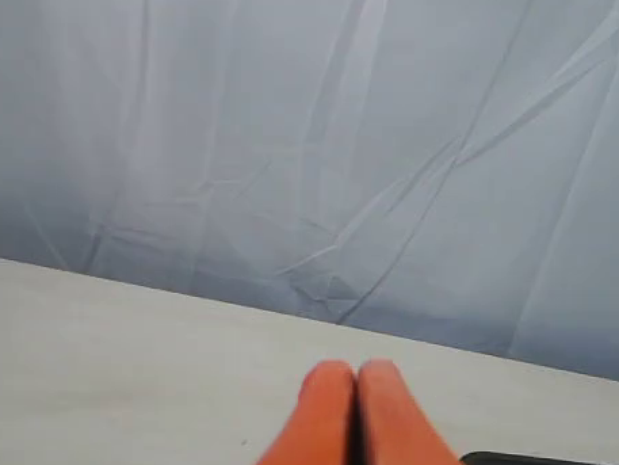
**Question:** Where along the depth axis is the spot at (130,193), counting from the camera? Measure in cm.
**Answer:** 76cm, roughly.

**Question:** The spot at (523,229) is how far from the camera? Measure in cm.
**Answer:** Somewhere near 78cm.

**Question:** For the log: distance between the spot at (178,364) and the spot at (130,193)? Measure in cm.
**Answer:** About 25cm apart.

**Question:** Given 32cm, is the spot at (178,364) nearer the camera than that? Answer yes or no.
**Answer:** No

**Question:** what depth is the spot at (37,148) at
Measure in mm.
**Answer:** The camera is 742mm from the spot at (37,148).

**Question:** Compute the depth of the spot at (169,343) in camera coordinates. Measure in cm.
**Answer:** Roughly 61cm.

